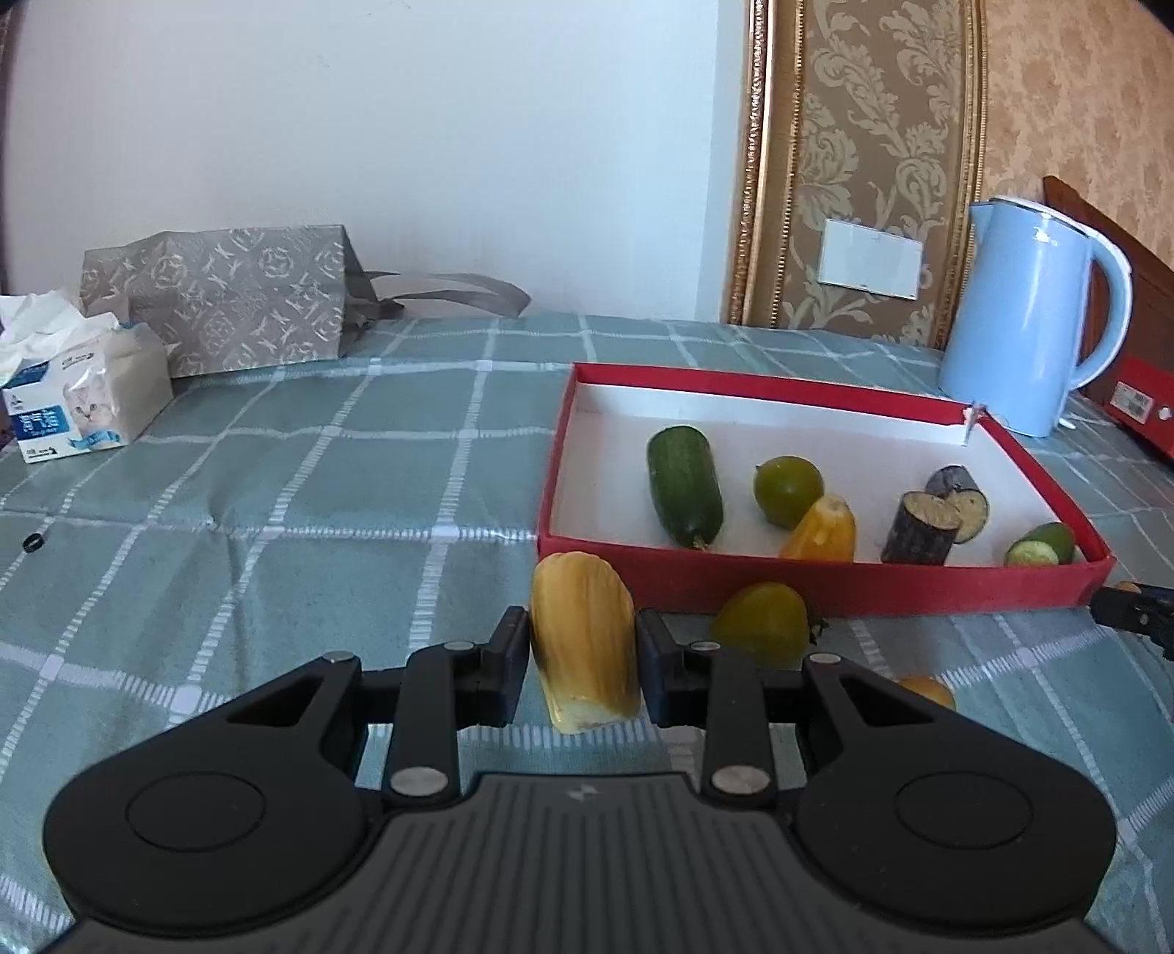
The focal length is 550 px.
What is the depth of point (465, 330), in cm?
51.9
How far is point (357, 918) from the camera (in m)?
0.037
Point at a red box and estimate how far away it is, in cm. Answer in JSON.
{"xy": [601, 492], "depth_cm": 28.5}
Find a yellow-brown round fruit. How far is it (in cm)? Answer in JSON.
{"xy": [764, 617], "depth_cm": 17.8}
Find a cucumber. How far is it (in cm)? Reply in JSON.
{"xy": [682, 478], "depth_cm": 24.4}
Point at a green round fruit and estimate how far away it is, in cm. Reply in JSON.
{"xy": [789, 485], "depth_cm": 24.9}
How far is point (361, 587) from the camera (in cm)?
21.5
